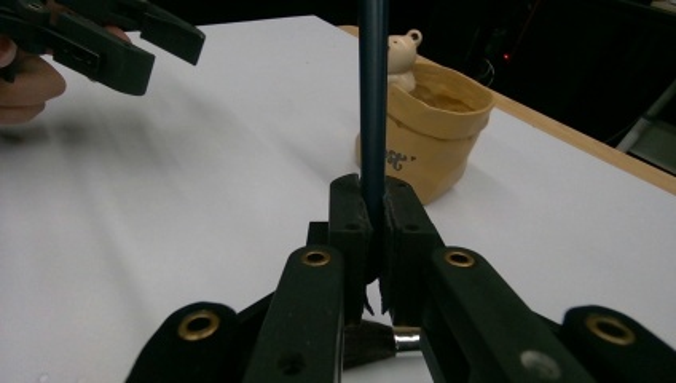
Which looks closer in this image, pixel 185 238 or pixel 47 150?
pixel 185 238

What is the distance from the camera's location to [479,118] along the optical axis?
0.210 metres

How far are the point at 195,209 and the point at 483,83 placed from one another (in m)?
1.883

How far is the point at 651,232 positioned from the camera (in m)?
0.266

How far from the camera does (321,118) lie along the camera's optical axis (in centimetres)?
33.0

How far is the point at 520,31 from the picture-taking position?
171.2cm

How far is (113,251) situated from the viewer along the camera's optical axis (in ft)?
0.625

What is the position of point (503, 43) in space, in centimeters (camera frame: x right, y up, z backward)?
(84.5, 75.3, -176.0)

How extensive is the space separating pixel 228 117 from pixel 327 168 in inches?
4.28

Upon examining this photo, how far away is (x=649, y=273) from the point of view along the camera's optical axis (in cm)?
23.2

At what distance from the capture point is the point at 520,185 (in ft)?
0.951

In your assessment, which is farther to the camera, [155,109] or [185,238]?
[155,109]

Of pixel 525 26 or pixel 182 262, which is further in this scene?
pixel 525 26

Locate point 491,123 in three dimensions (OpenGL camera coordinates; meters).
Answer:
(0.165, 0.073, -0.371)

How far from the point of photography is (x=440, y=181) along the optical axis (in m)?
0.239

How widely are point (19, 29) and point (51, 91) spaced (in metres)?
0.084

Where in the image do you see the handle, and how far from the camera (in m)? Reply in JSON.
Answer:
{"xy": [370, 102], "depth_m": 0.077}

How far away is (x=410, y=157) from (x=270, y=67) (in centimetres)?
24.5

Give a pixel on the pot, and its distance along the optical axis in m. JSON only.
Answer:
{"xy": [428, 144], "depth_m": 0.220}
